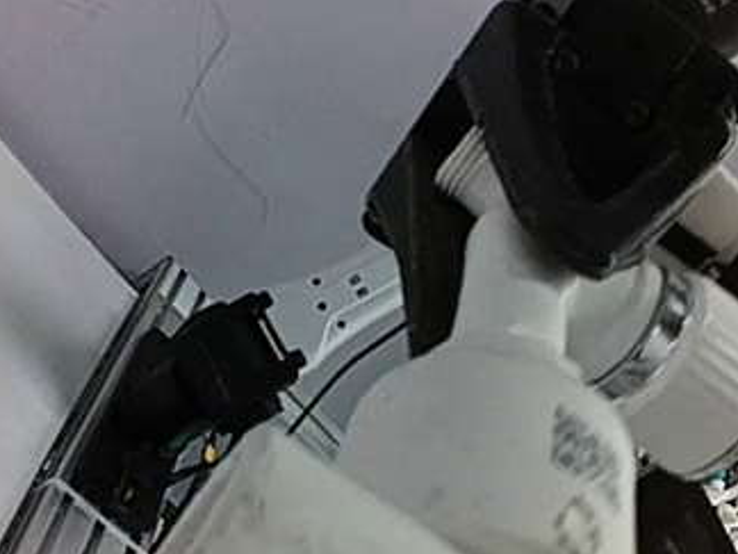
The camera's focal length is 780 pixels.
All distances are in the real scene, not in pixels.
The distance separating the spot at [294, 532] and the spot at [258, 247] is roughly 66 centimeters.
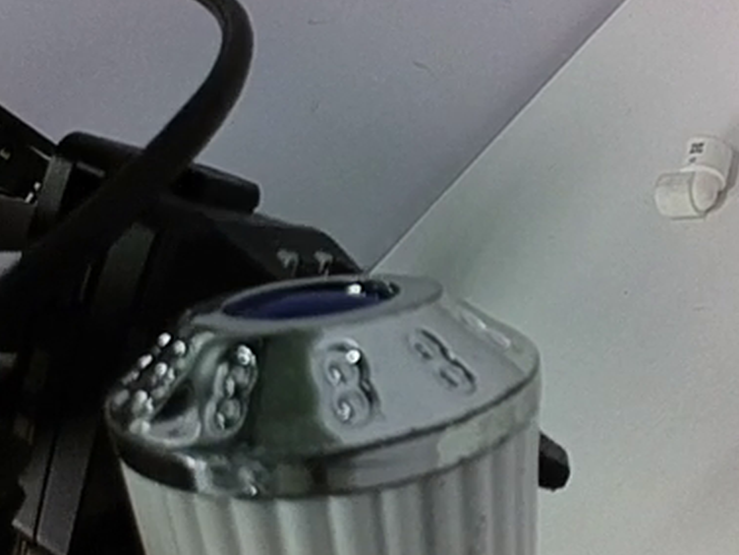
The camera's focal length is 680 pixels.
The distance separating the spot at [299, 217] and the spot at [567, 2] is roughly 38 centimeters.
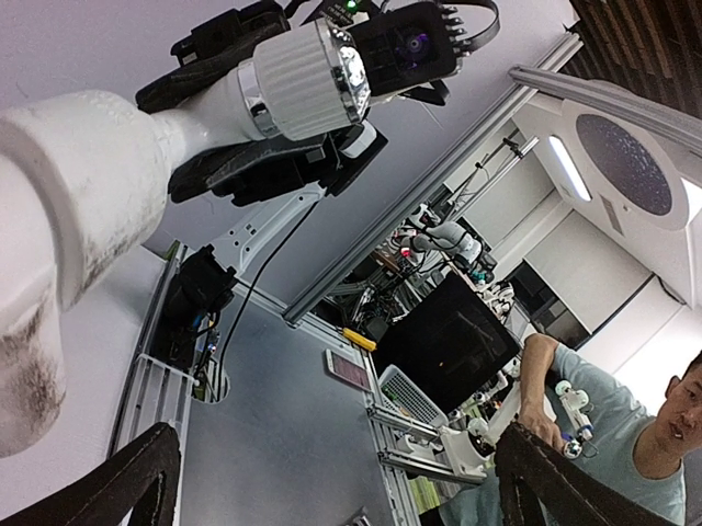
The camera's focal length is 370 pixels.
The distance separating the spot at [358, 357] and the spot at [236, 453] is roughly 50 centimeters.
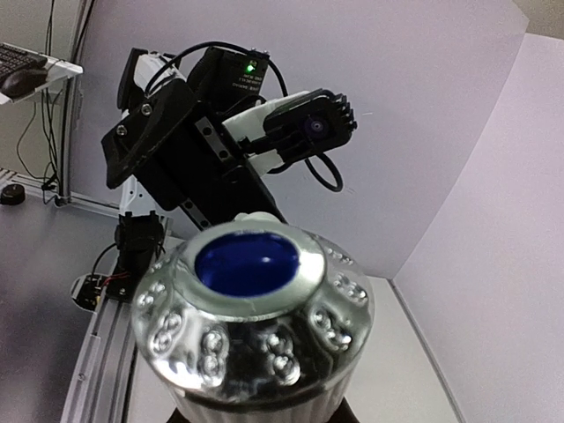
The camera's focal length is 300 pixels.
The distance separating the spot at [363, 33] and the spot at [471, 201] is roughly 56 centimeters.
